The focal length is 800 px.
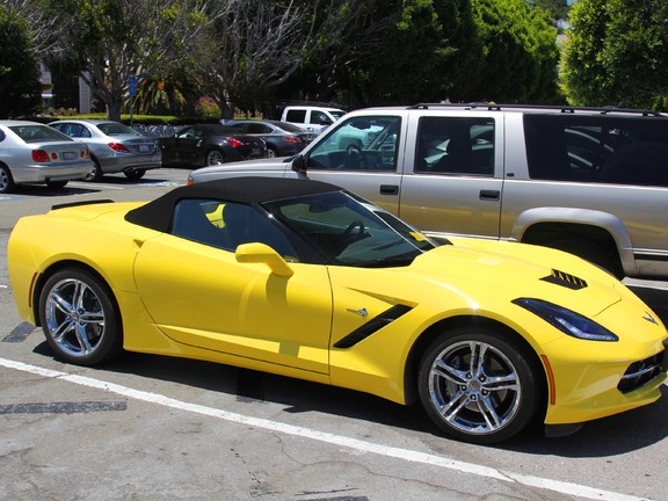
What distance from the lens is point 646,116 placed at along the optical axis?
702cm

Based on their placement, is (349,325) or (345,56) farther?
(345,56)

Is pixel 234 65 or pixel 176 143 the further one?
pixel 234 65

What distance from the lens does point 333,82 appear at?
38.5 m

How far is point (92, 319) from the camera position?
218 inches

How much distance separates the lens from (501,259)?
208 inches

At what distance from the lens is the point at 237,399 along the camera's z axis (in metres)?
5.11

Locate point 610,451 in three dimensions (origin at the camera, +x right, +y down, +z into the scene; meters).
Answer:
(1.52, 1.10, 4.40)

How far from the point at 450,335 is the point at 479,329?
0.54ft

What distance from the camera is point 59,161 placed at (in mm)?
16315

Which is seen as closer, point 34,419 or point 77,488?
point 77,488

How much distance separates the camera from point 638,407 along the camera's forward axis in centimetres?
474

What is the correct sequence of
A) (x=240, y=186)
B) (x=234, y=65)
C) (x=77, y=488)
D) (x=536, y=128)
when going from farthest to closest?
(x=234, y=65) > (x=536, y=128) > (x=240, y=186) > (x=77, y=488)

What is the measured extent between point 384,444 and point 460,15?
37570 mm

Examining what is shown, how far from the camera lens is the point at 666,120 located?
6940mm

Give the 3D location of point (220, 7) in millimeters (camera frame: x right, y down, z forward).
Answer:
(-4319, -9281, 30771)

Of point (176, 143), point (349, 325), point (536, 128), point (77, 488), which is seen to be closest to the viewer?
point (77, 488)

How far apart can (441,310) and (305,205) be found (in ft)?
4.61

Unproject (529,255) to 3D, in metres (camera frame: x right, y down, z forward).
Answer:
(1.36, 0.04, 5.59)

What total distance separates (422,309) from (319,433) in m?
0.93

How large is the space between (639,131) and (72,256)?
483 cm

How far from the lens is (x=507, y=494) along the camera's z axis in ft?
12.7

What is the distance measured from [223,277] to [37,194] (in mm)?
12576
